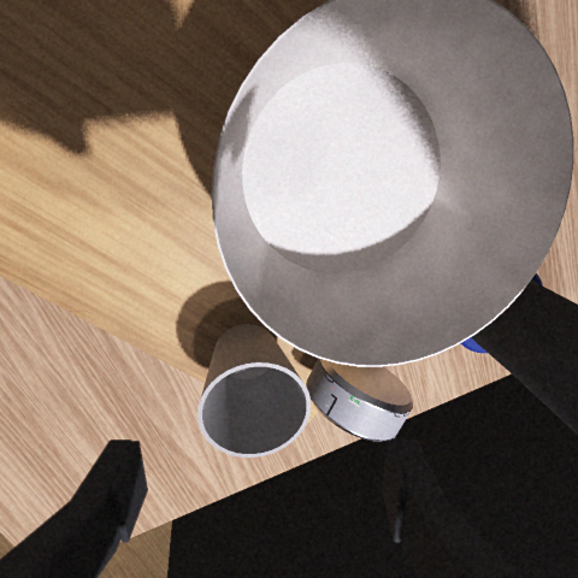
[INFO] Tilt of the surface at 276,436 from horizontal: 82 degrees
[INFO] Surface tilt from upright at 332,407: 43 degrees
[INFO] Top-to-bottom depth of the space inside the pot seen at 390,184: 11.1 cm
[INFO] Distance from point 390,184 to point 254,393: 20.4 cm
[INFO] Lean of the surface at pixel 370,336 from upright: 9 degrees
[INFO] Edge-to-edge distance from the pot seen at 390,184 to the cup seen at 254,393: 3.1 cm
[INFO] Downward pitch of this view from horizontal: 67 degrees
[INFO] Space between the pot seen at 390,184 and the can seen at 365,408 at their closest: 4.6 cm
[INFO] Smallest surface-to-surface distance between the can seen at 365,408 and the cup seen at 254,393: 1.4 cm
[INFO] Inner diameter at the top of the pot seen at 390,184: 20.1 cm
